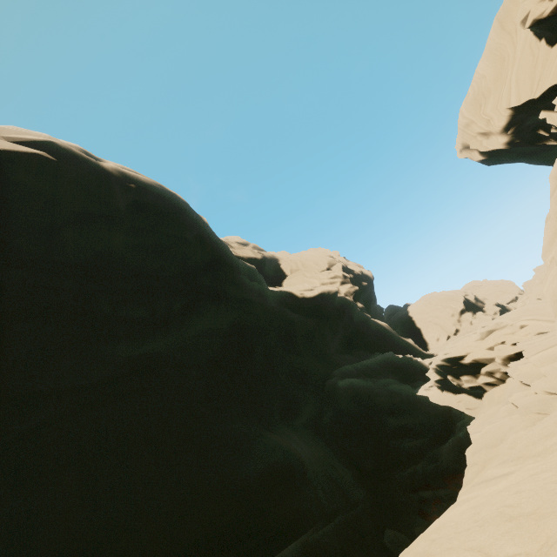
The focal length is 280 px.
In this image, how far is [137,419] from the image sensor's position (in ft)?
49.7

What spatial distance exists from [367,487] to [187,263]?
22.6m

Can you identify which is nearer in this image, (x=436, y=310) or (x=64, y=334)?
(x=64, y=334)

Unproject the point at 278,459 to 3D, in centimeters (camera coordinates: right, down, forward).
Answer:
(3, 1042, 1606)

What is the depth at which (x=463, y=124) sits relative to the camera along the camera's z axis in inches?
1083

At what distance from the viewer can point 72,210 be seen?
1928 centimetres

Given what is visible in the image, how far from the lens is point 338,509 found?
639 inches

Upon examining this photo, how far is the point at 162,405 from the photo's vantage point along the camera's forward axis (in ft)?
55.1

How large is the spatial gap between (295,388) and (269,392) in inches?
119

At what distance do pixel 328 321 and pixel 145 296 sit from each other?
2520cm

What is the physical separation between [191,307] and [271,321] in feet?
35.1

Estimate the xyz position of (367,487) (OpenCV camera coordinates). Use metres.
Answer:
(6.34, 14.88, 19.80)

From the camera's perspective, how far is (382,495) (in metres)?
20.2

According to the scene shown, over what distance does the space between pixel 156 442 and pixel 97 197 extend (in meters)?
17.7

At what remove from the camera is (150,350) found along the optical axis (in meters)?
19.2

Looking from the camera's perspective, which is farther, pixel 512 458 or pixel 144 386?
pixel 144 386

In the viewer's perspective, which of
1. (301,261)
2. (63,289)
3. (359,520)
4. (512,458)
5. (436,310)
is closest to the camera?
(512,458)

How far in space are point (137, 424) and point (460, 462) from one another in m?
27.0

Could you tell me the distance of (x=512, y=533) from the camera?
11.5ft

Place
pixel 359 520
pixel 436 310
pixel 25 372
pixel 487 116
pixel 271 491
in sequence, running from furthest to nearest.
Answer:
pixel 436 310
pixel 487 116
pixel 359 520
pixel 271 491
pixel 25 372

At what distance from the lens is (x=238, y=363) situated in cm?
2302

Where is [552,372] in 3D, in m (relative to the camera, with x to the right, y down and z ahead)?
(8.39, 2.87, 8.54)

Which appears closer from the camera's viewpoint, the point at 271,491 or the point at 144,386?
the point at 271,491
